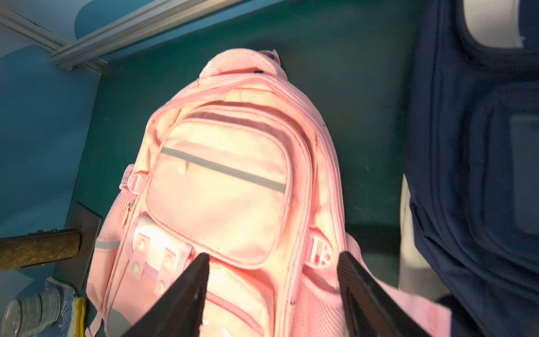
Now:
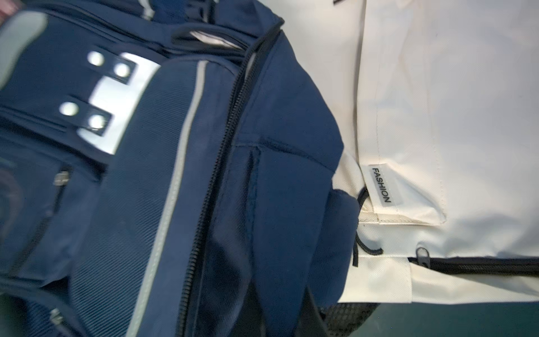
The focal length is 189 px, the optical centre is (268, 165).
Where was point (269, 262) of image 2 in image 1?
moved
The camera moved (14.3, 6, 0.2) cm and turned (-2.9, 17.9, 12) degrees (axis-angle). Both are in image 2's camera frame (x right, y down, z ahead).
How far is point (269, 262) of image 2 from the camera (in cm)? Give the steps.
Same point in image 1: it moved, so can't triangulate
Estimated depth ≈ 7.8 cm
